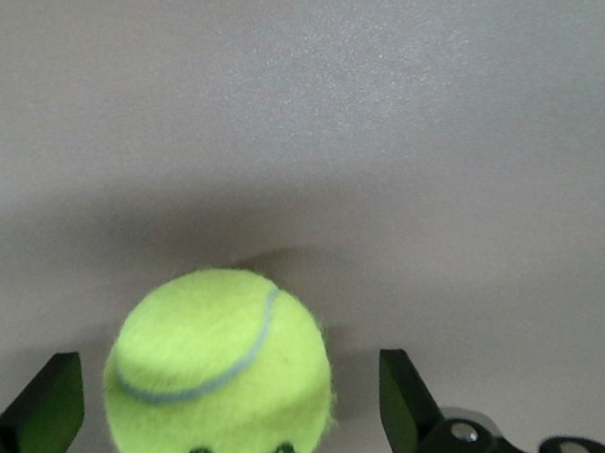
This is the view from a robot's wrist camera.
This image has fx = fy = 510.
whats the distance gripper tips -> the tennis ball near (218, 383)
Round it. Tell me briefly.
About 4 centimeters from the tennis ball near (218, 383).

